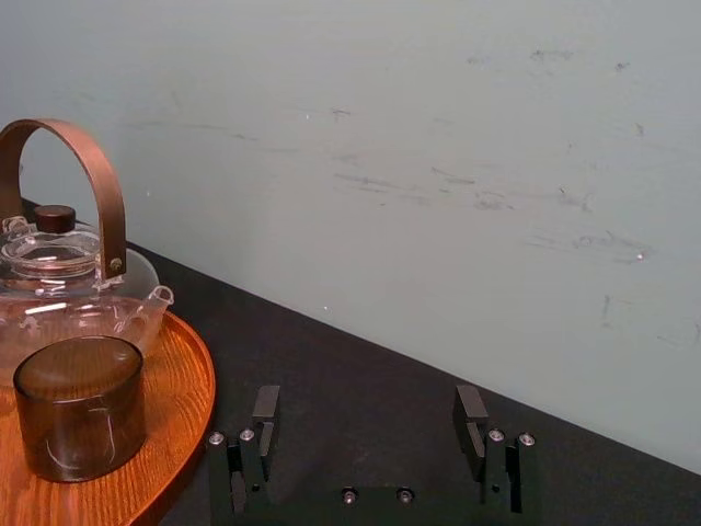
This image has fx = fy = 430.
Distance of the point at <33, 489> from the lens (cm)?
24.5

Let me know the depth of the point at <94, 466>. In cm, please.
25.3

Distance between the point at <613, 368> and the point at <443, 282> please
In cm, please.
16.0

